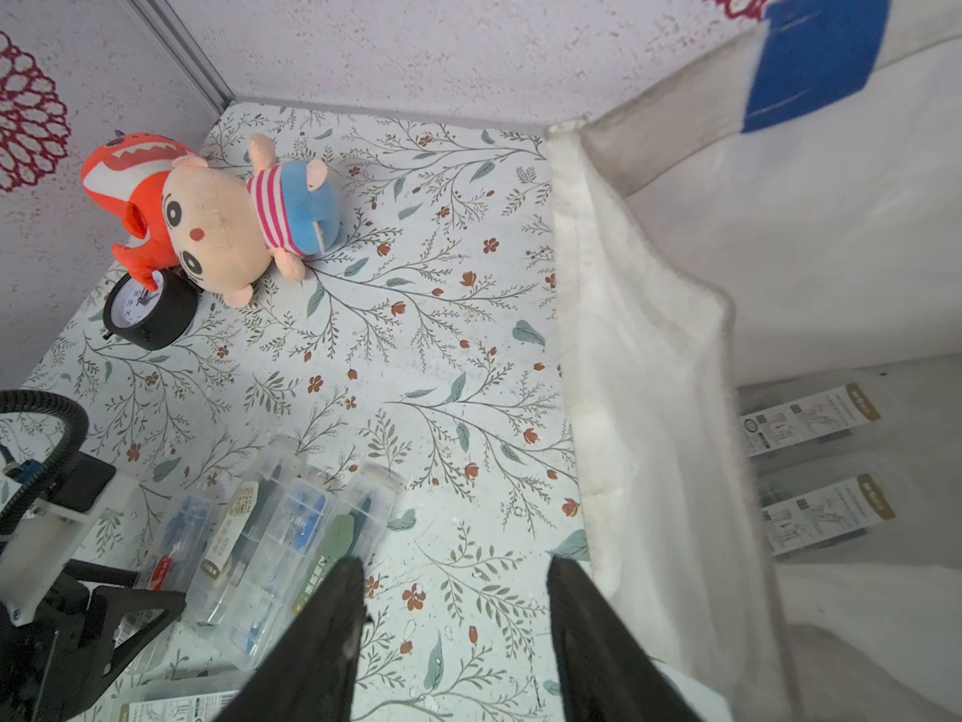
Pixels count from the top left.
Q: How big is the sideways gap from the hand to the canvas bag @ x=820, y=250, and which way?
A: right by 189 millimetres
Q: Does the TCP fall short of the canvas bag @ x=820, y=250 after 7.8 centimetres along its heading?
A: yes
